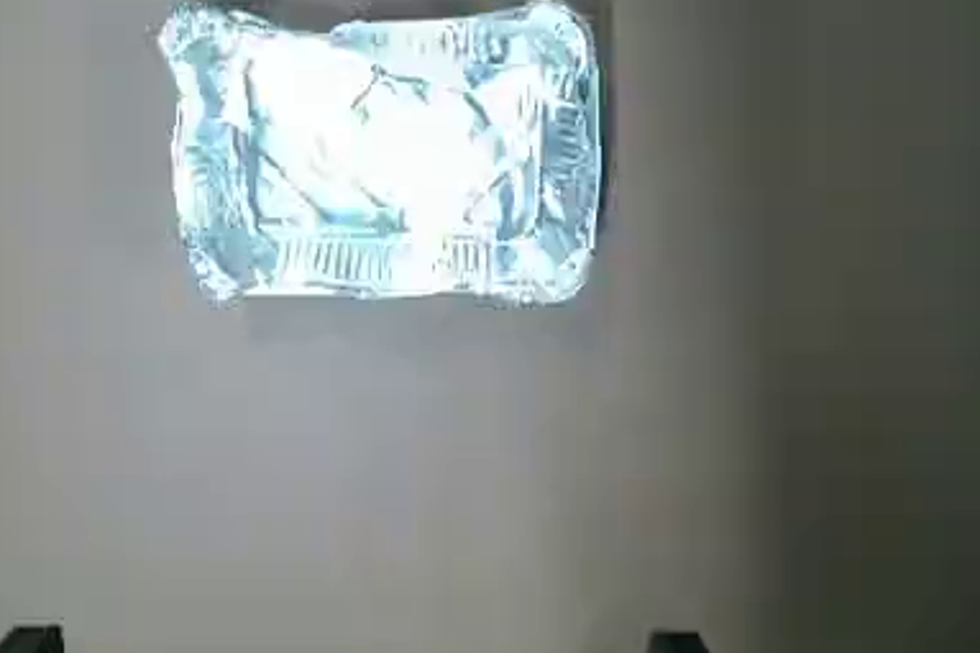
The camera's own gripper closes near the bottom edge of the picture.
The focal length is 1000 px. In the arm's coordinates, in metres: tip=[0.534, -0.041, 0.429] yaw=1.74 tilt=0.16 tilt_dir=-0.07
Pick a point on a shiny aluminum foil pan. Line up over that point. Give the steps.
Shiny aluminum foil pan: pixel (408, 157)
Going straight down, the gripper lands at: (442, 201)
Gap right in the image ≈ -0.019 m
Gap up in the image ≈ 0.026 m
Image right, in the arm's axes = (cos(yaw), sin(yaw)) = (cos(1.74), sin(1.74)) = (-0.168, 0.986)
Image up, in the arm's axes = (-sin(yaw), cos(yaw)) = (-0.986, -0.168)
Move = gap right * image right + gap up * image up = -0.019 * (-0.168, 0.986) + 0.026 * (-0.986, -0.168) = (-0.022, -0.023) m
Target = tip + move = (0.534, -0.041) + (-0.022, -0.023) = (0.512, -0.064) m
Length of the move = sqrt((-0.022)^2 + (-0.023)^2) = 0.032 m
Lined up to begin with (within 0.02 m)? 0.032 >= 0.02, so no
